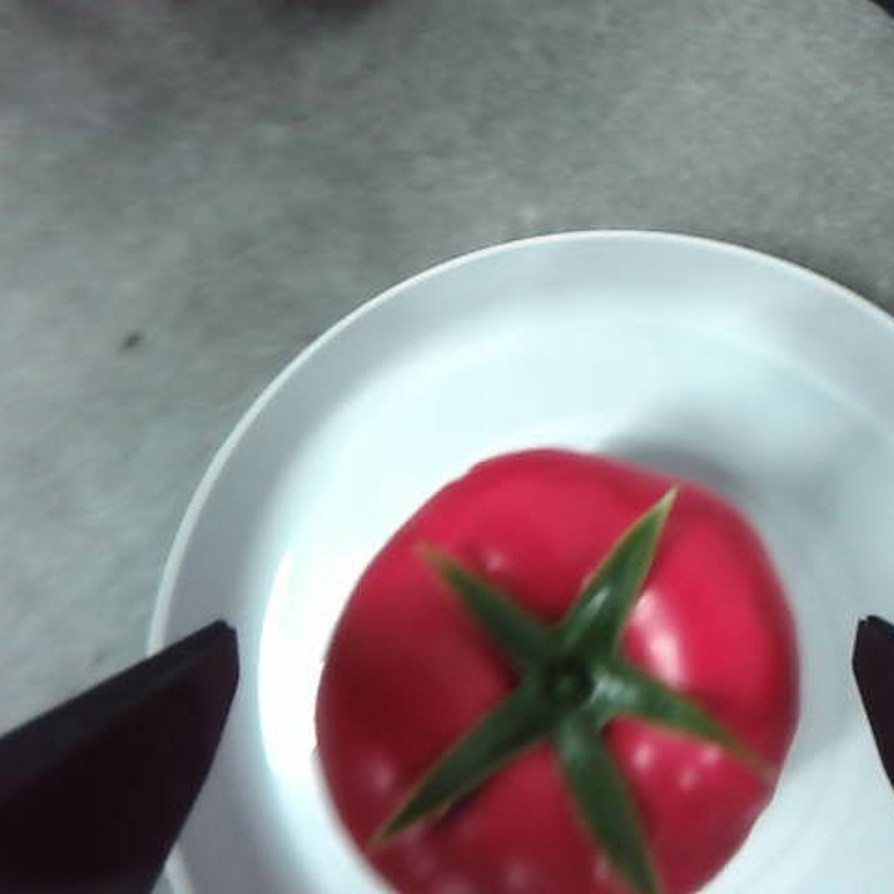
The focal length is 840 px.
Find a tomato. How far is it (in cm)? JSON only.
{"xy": [513, 745], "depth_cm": 11.5}
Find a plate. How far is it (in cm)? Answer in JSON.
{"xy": [706, 362], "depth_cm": 18.1}
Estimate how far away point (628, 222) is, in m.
0.19
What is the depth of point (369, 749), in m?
0.12
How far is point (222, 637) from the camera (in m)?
0.12
